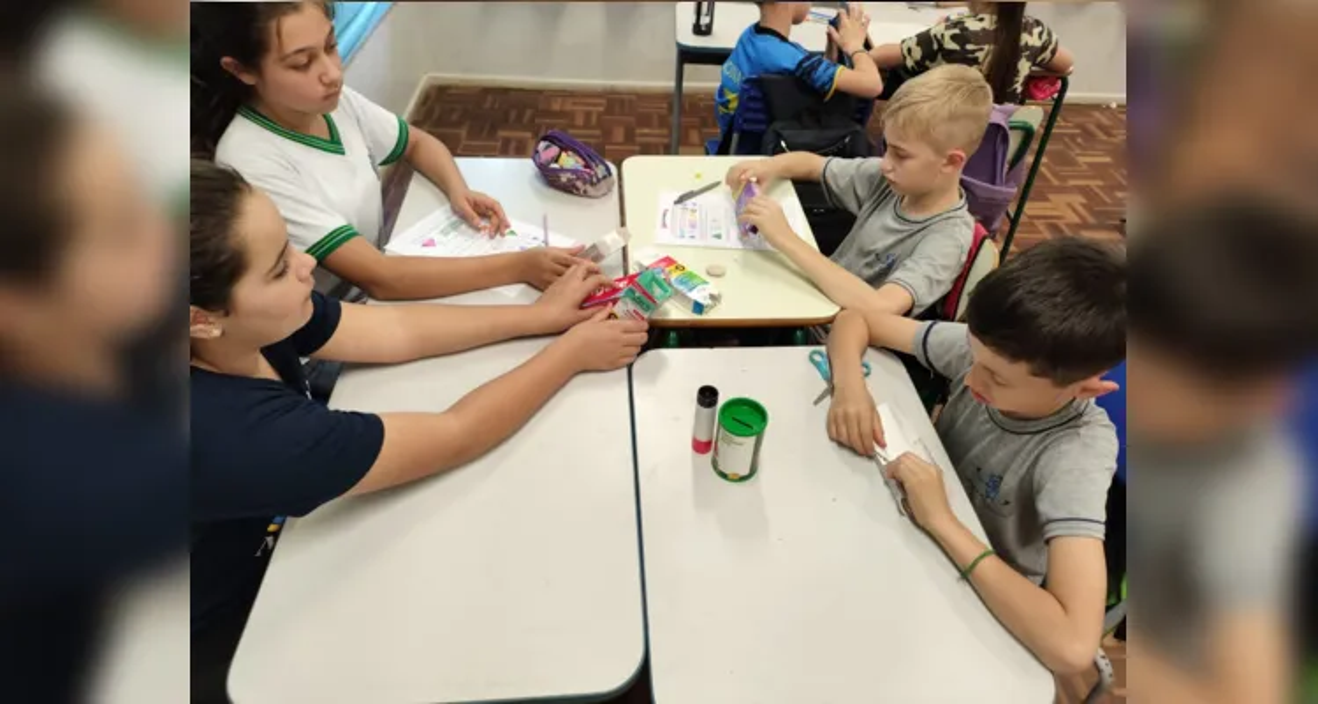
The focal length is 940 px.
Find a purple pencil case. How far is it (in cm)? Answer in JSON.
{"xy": [572, 166], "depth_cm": 193.8}
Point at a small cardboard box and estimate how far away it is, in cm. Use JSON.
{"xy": [687, 286], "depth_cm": 160.5}
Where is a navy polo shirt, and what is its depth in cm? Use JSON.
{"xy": [263, 467], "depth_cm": 109.9}
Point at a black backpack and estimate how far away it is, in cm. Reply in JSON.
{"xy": [817, 138], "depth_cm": 218.7}
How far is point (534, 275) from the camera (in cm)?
165.2
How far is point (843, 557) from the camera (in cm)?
122.4
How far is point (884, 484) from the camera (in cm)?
132.0
